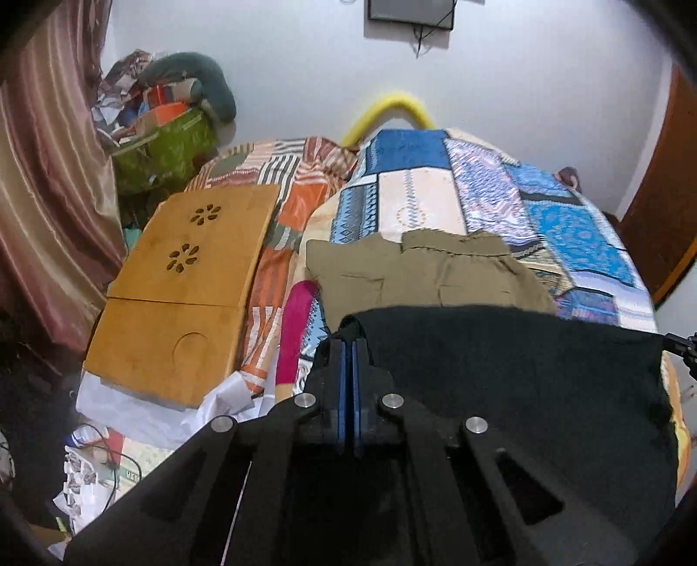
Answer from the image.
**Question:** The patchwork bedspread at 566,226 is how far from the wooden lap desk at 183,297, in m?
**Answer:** Approximately 0.790 m.

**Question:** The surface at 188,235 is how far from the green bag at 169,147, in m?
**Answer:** Approximately 0.788 m.

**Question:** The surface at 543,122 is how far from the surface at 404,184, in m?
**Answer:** Approximately 1.402 m.

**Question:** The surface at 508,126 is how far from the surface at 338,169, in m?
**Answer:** Approximately 1.160 m.

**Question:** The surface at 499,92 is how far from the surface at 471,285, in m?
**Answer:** Approximately 1.385 m.

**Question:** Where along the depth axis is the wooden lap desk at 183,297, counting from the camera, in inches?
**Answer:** Approximately 15.7 in.

